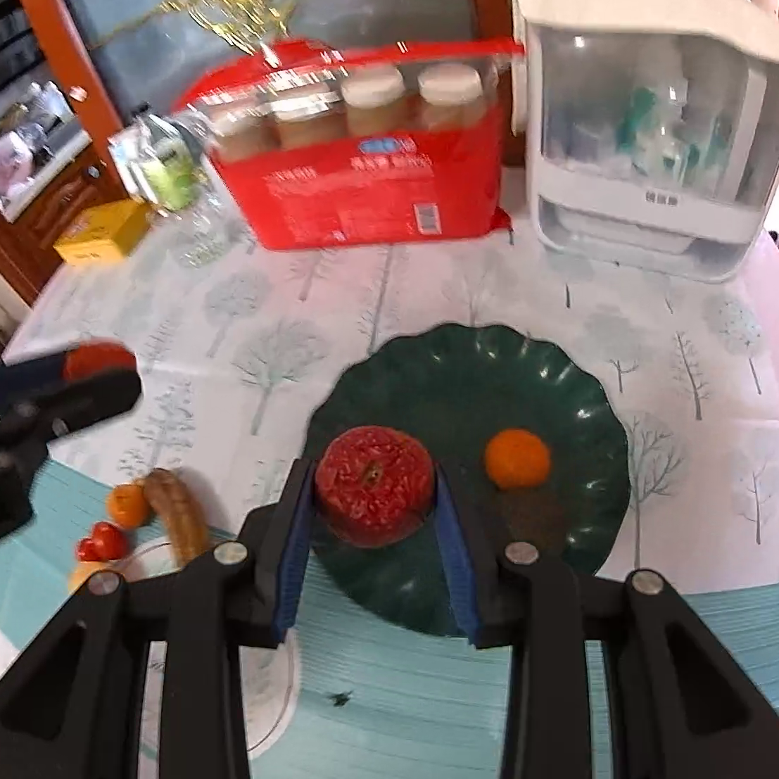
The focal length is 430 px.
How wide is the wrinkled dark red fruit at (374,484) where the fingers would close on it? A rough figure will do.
~30 millimetres
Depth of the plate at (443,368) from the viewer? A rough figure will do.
~349 millimetres
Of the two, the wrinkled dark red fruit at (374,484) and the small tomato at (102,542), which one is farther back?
the small tomato
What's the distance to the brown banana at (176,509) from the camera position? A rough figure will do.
~297 millimetres
